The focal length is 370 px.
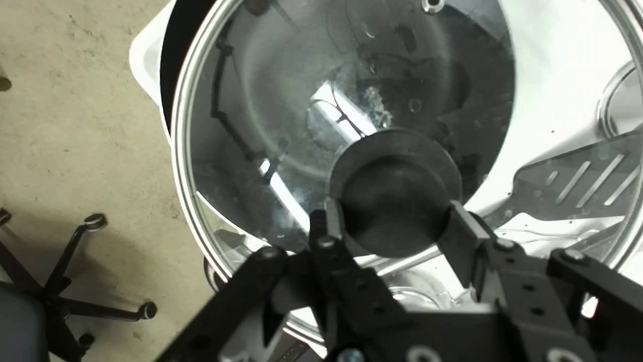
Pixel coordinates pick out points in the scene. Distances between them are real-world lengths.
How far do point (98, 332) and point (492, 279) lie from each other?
204.4 centimetres

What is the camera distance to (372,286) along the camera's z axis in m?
0.096

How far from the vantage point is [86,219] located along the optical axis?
143.5 centimetres

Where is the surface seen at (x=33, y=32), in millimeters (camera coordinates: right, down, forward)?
(-897, -462, 1149)

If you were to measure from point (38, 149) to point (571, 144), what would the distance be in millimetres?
1599

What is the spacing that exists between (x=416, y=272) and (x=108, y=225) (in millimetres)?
1374

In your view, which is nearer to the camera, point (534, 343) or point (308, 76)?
point (534, 343)

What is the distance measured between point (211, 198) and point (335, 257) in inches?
6.70

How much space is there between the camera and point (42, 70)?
3.942 feet

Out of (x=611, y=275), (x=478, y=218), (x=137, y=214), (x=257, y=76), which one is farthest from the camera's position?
(x=137, y=214)

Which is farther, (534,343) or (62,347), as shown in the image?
(62,347)

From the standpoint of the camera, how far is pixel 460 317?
0.095 meters

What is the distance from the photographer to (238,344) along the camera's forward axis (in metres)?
0.085

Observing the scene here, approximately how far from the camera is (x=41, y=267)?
1.570 m

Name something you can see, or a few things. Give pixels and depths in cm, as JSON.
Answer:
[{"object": "lid", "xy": [301, 126], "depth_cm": 25.2}]

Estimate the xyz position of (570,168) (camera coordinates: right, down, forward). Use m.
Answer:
(0.232, -0.012, 0.343)

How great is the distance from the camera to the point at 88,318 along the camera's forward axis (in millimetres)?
1676

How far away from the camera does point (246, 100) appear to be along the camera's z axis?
0.244 m
